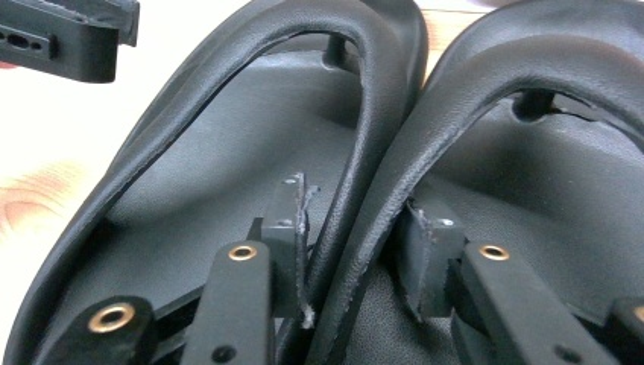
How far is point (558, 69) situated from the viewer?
8.7 cm

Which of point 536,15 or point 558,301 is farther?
point 536,15

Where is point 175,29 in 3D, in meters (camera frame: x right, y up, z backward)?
(-0.113, 0.118, -0.254)

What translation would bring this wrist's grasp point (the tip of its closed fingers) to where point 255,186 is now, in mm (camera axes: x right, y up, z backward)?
(-41, 5, -49)

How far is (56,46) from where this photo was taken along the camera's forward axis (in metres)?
0.120

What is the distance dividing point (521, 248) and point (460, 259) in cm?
4.5

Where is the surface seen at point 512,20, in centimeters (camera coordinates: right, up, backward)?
(8.9, 7.5, -15.2)

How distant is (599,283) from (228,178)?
14.9 centimetres

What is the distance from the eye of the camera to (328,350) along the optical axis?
0.077m

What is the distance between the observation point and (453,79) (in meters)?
0.080

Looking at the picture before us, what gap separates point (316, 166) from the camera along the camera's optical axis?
0.523ft

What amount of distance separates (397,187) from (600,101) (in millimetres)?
58

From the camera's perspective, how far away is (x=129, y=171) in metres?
0.124

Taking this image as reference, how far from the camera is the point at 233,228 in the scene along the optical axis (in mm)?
148

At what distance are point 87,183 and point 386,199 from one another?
19.9cm

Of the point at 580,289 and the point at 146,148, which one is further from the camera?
the point at 146,148

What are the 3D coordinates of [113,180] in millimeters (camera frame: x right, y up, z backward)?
(-79, 1, -125)

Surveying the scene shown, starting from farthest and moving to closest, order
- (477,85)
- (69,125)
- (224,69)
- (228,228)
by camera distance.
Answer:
(69,125) > (228,228) > (224,69) > (477,85)

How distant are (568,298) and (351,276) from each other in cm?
6.3

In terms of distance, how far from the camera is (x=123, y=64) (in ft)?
0.828

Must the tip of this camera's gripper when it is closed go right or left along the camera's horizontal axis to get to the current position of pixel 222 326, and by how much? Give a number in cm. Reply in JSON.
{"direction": "left", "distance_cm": 2.5}

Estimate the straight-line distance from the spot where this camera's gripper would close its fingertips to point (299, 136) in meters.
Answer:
0.069

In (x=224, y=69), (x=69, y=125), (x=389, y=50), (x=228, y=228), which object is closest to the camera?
(x=389, y=50)

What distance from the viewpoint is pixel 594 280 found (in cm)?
10.1

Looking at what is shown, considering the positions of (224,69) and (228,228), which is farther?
(228,228)

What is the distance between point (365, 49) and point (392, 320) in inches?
3.30

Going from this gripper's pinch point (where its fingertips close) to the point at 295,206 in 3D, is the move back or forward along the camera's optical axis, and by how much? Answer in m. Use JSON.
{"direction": "back", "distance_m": 0.028}
